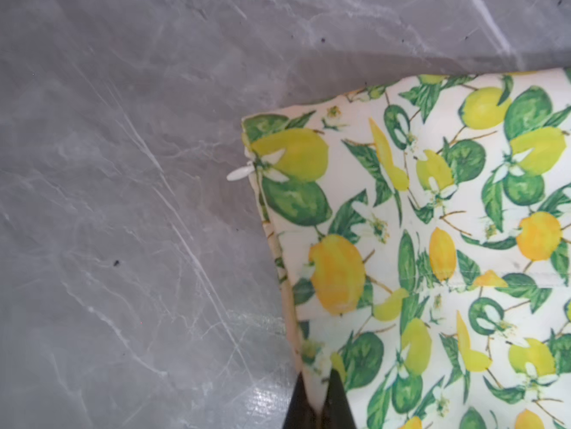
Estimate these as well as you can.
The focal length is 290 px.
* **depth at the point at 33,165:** 20 cm
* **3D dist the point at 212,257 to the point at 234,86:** 9 cm
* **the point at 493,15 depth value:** 15 cm
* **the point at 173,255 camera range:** 18 cm
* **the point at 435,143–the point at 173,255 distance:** 16 cm
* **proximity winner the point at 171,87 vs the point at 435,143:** the point at 435,143
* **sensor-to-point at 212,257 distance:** 18 cm
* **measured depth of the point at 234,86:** 18 cm
